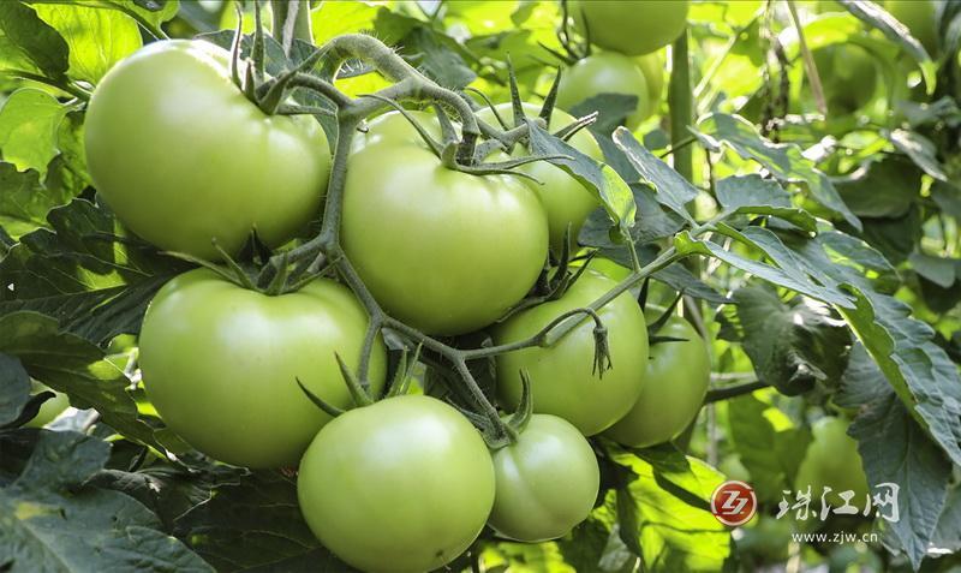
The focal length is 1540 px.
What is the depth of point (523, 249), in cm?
49.7
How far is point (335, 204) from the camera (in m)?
0.486
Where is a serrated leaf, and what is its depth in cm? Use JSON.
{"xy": [895, 453], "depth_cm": 63.1}
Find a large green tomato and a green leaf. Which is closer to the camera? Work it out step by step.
Large green tomato: pixel (200, 153), depth ~ 46.1 cm
Green leaf: pixel (773, 159), depth ~ 67.1 cm
Comparison: 46.1 < 67.1
Answer: large green tomato
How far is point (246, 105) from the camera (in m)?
0.470
